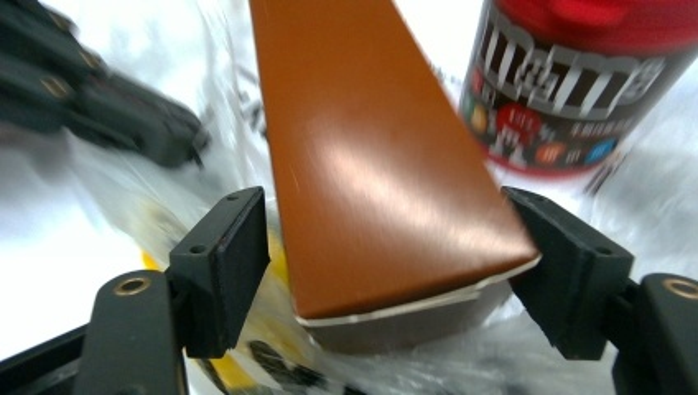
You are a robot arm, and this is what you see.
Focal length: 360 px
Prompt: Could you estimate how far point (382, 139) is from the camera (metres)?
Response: Around 0.085m.

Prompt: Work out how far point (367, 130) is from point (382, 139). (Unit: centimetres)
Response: Just about 0.4cm.

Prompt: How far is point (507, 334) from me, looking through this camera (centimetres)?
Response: It's about 9.1cm away.

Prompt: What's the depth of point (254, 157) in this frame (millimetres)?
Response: It's about 156mm away.

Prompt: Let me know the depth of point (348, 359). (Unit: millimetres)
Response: Approximately 105mm.

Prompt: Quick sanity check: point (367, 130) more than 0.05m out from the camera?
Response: Yes.

